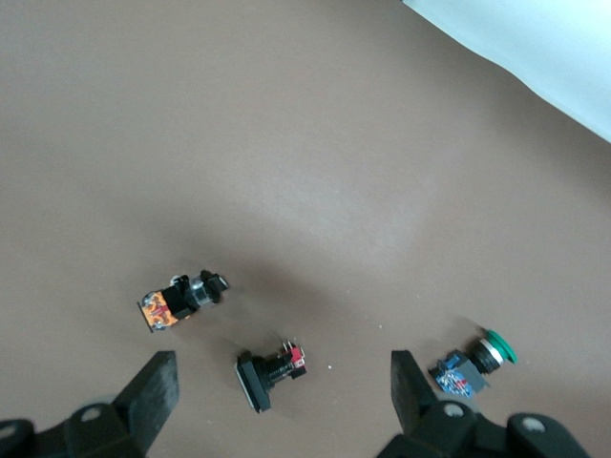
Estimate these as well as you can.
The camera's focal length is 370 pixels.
(1) Let me know whether the spot at (2, 181) is farther from the camera than 30 inches. Yes or no?
Solution: No
(2) What's the distance to the spot at (401, 396) from the camera position? I need it in inches.
Solution: 5.2 inches
(3) how far apart the spot at (401, 396) and the spot at (2, 181)
I need it in inches.
Solution: 16.3 inches
(4) Need depth of the spot at (474, 85) from the camera. I need it in inches.
Solution: 14.8 inches
(5) Please tell me the depth of the spot at (320, 71) as seen from the camera. I need it in inches.
Solution: 14.5 inches
